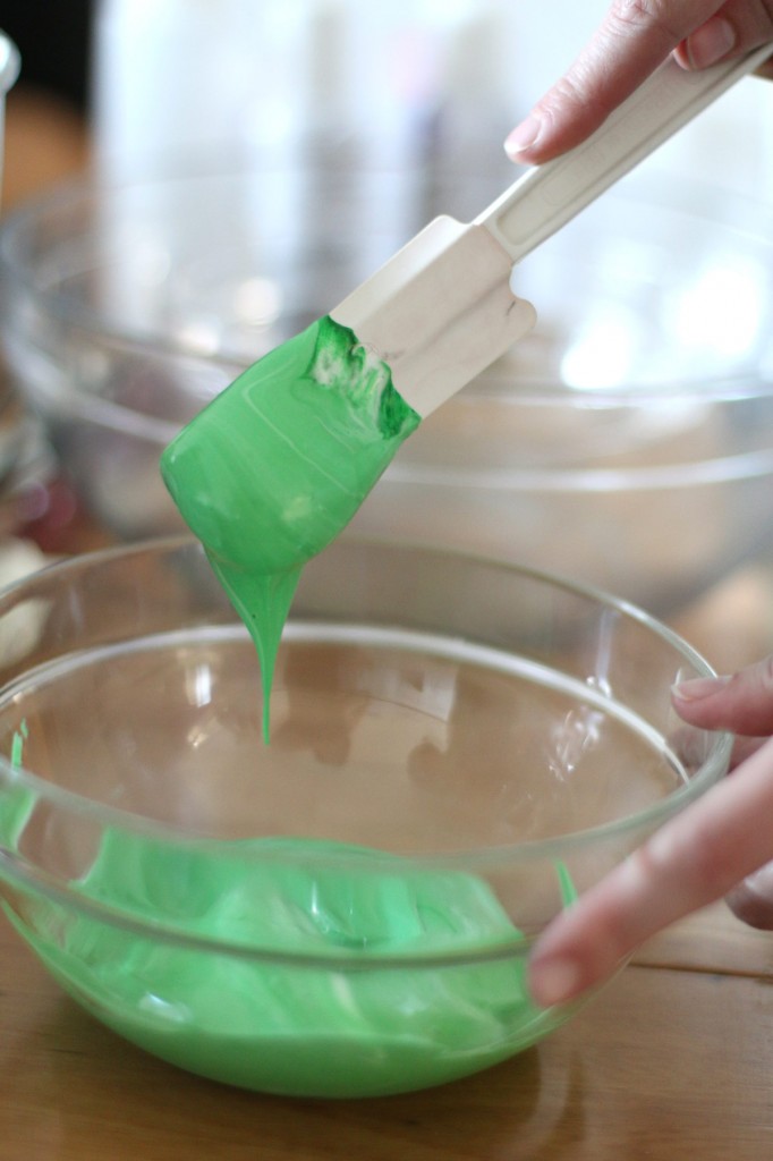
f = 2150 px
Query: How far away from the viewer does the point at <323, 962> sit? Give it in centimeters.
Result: Roughly 43.3 cm from the viewpoint.
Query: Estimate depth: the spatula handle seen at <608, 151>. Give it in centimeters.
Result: Maybe 51.5 cm.
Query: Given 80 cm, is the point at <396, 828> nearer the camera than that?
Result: yes
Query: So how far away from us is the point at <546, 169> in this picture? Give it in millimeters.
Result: Roughly 509 mm.
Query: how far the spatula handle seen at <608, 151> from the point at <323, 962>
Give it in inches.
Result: About 8.2 in, straight-line.
